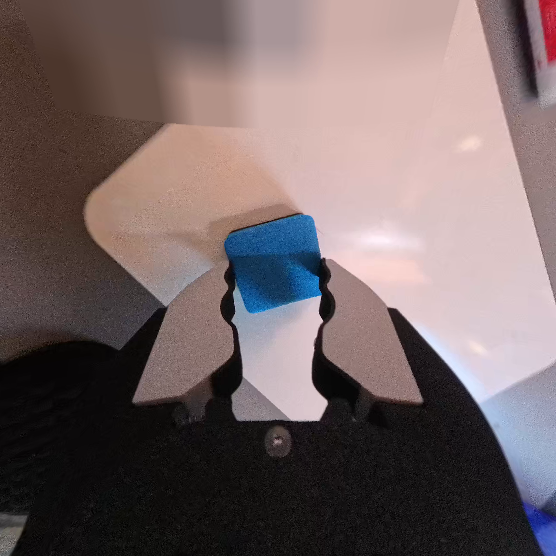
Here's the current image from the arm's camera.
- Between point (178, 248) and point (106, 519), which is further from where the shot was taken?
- Comparing point (178, 248) and point (106, 519), the more distant object is point (178, 248).
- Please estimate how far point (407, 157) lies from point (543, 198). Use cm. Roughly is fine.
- In the real scene, point (407, 157) and point (543, 198) are separated by 10 cm, point to point.
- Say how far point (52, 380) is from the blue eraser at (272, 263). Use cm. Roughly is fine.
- The 3D distance between point (52, 380) and the blue eraser at (272, 263) comes to 16 cm.
